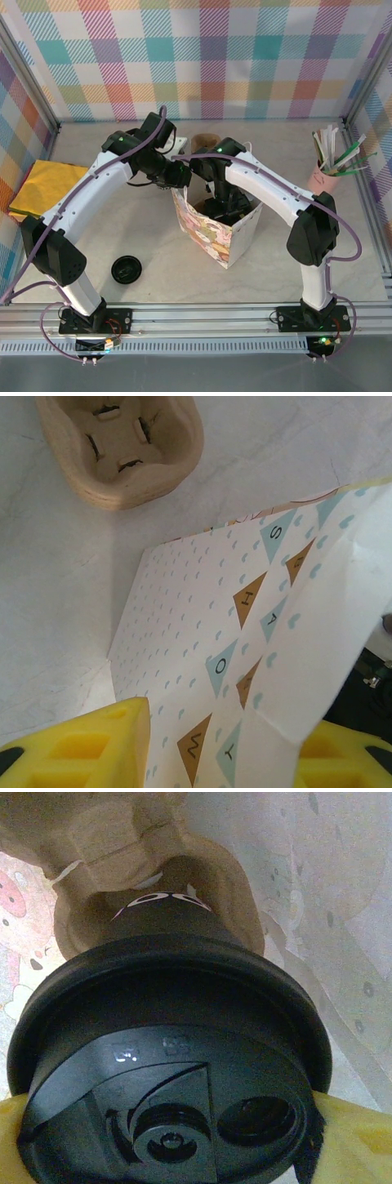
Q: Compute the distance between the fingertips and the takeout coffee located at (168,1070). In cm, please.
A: Approx. 3.5 cm.
